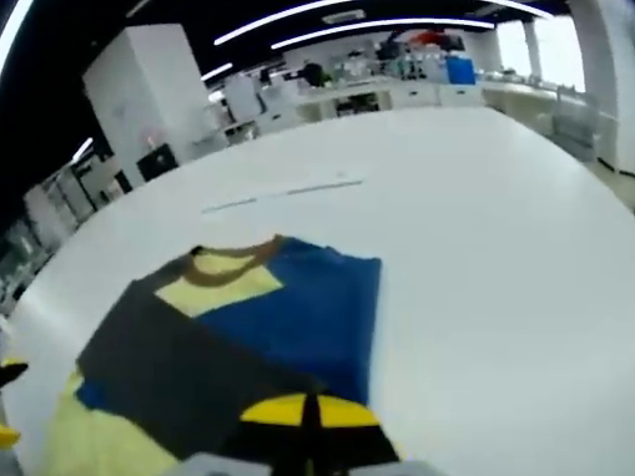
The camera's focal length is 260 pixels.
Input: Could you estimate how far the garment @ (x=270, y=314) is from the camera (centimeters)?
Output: 20cm.
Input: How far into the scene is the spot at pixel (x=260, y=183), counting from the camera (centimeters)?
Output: 47cm.
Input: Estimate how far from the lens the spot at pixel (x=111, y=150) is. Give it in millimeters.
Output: 2387mm.
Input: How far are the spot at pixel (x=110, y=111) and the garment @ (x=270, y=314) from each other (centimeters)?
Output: 345cm.
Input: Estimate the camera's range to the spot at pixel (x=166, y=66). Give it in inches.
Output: 86in.
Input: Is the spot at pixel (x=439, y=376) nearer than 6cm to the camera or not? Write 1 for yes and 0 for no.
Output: 0
